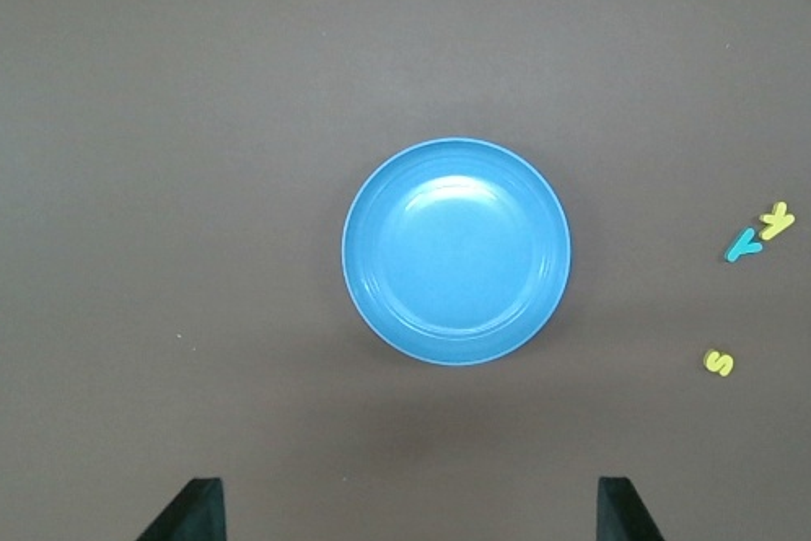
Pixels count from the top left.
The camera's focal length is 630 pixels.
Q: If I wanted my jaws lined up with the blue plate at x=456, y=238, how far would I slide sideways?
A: right 13mm
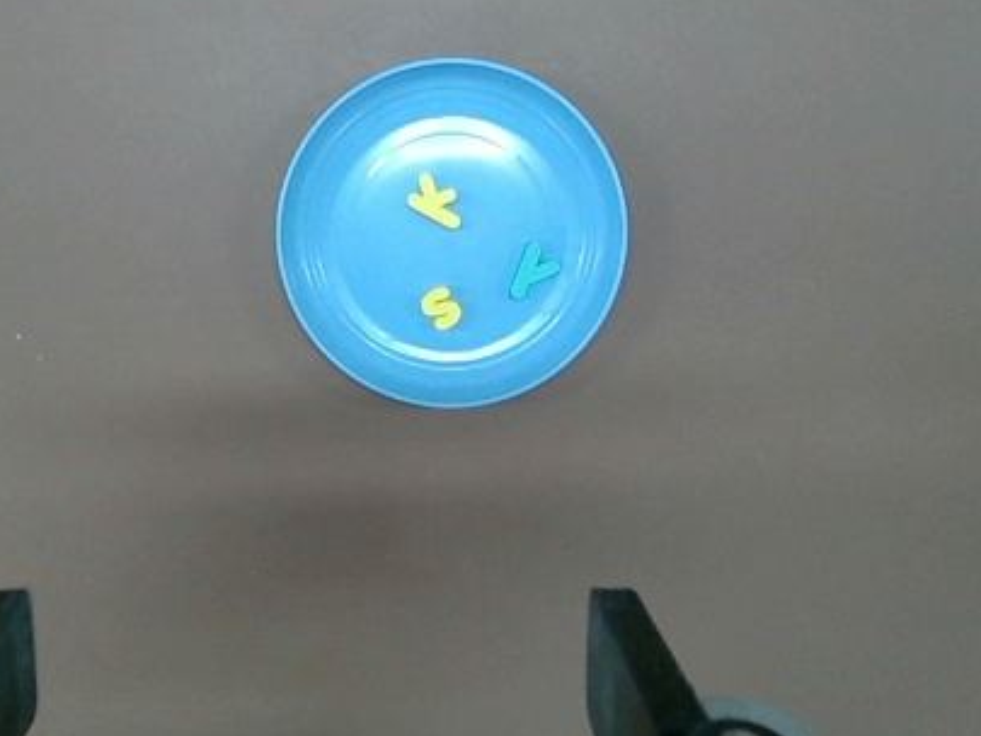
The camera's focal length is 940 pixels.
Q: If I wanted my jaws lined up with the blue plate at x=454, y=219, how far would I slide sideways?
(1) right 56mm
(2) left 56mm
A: (1)
